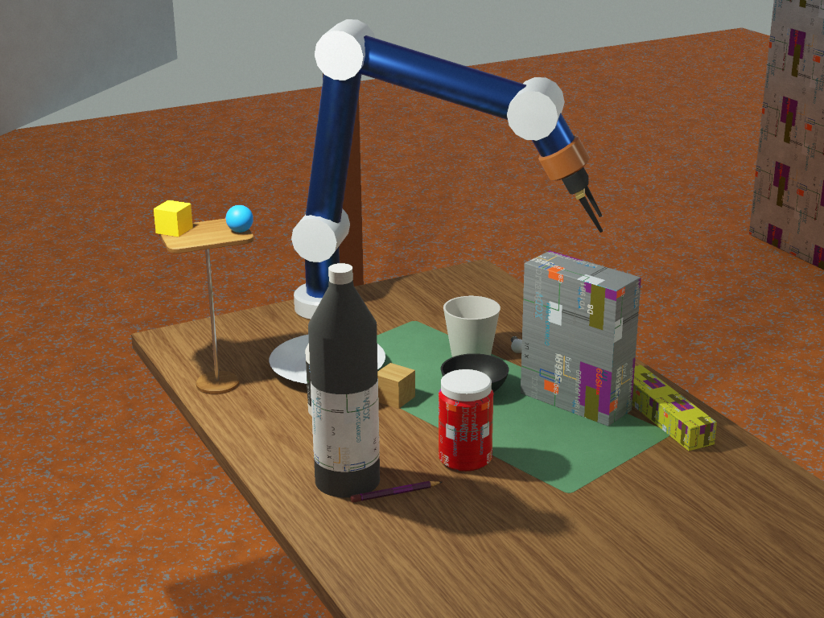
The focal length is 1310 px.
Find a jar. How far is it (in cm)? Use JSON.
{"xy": [465, 420], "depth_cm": 174.8}
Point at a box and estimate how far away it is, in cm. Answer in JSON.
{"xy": [672, 411], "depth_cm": 186.0}
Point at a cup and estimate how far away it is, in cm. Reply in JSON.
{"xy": [471, 324], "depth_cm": 204.1}
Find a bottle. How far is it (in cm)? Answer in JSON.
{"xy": [344, 389], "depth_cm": 166.4}
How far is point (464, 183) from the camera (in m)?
5.319
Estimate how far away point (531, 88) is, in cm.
200.3
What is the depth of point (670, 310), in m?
4.191
